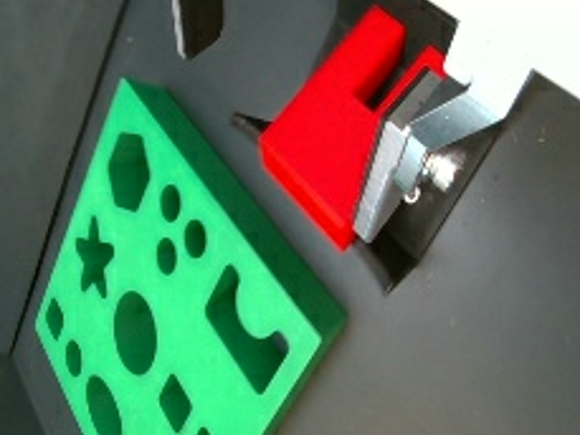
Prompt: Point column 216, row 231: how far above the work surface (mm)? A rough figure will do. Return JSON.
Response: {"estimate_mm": 49}

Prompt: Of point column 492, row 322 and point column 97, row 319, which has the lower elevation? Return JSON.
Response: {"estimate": "point column 492, row 322"}

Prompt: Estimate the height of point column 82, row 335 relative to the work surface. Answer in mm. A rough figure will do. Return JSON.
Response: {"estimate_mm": 49}

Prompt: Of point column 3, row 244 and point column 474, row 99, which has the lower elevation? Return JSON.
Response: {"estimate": "point column 3, row 244"}

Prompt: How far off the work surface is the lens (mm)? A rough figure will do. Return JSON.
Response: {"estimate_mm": 277}

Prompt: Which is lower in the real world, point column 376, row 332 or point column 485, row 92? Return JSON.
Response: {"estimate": "point column 376, row 332"}

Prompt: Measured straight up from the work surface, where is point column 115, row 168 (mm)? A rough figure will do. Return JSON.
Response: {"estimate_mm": 42}

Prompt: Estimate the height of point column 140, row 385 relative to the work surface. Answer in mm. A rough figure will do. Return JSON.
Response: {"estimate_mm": 49}

